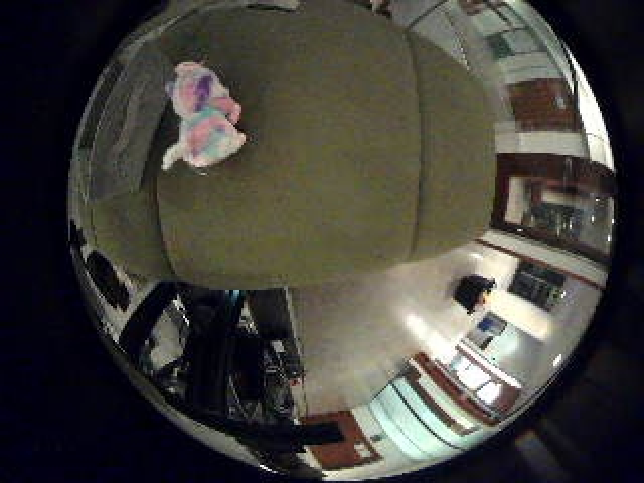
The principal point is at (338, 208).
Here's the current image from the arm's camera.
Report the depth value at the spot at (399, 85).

About 26.8 centimetres.

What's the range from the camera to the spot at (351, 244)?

I'd estimate 28.7 centimetres.

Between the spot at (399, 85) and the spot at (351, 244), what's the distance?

Straight line: 36.3 centimetres.

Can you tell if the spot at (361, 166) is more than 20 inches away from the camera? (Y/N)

N

